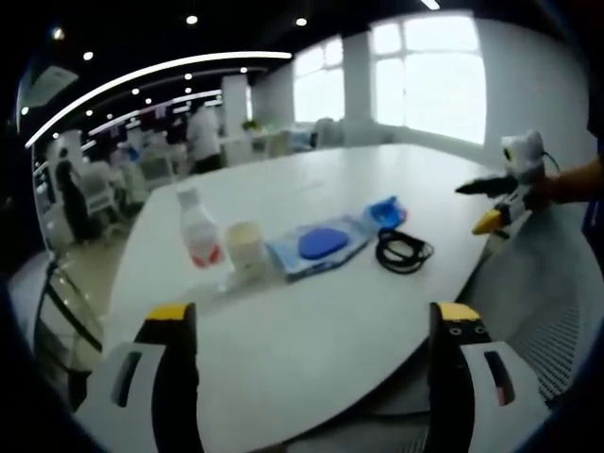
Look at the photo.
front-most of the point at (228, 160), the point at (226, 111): the point at (228, 160)
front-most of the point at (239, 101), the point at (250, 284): the point at (250, 284)
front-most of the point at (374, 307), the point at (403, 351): the point at (403, 351)
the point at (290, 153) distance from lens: 3.05 m
